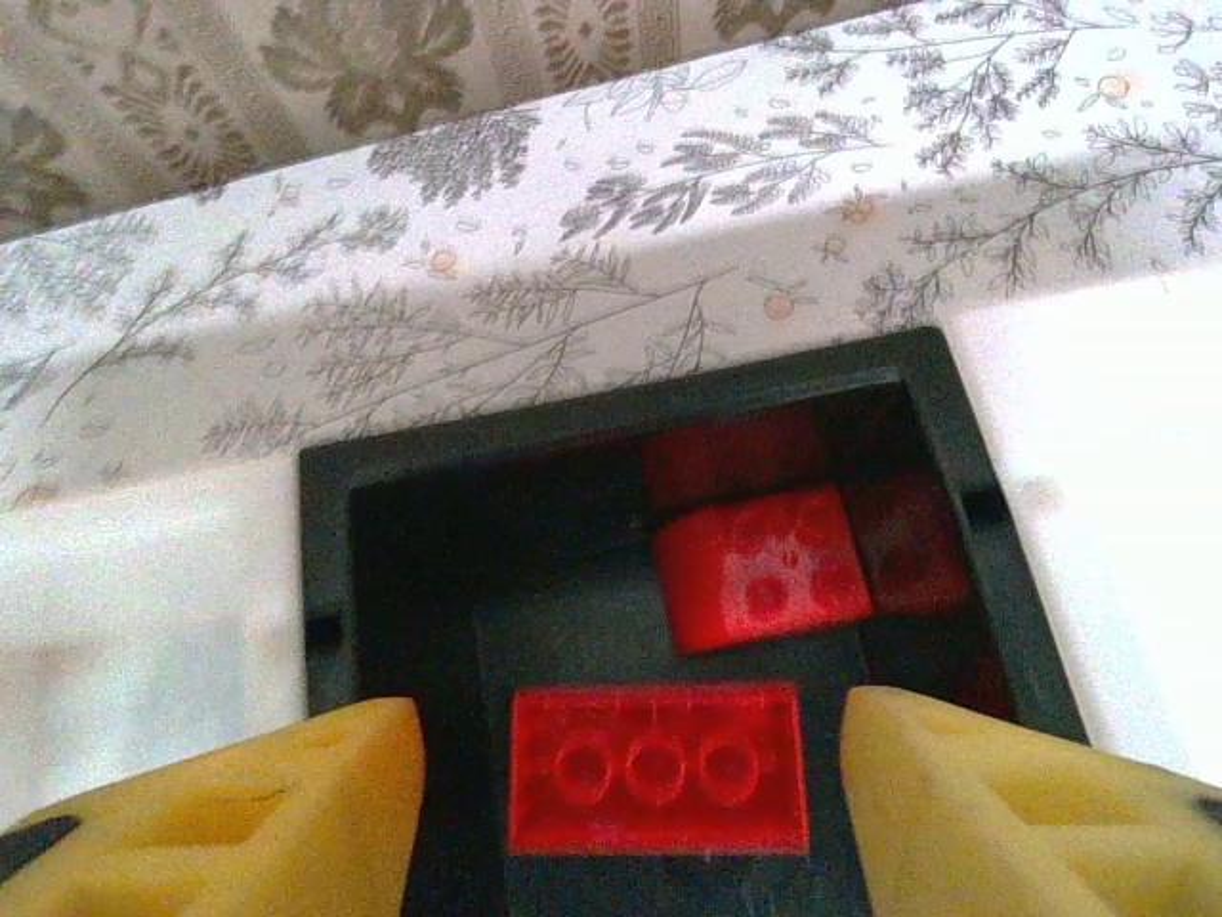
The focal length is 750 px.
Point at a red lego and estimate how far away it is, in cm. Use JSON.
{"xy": [659, 768], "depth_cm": 15.2}
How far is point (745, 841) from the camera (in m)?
0.14
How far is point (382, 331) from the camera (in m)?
0.23
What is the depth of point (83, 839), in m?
0.06
